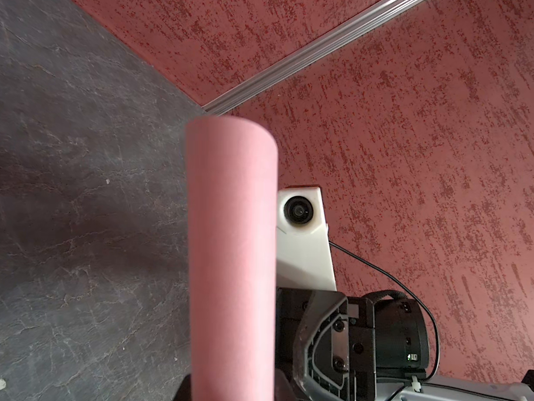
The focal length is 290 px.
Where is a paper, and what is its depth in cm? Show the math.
Location: (230, 254)
Opposite edges: (189, 299), (275, 299)
Apparent size = 275 - 189 = 86 px
Actual size ~ 2.0 cm
Depth = focal length * actual size / apparent size = 290 * 2.0 / 86 = 6.7 cm
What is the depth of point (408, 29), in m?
0.692
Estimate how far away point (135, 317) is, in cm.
37.1
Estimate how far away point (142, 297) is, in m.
0.392
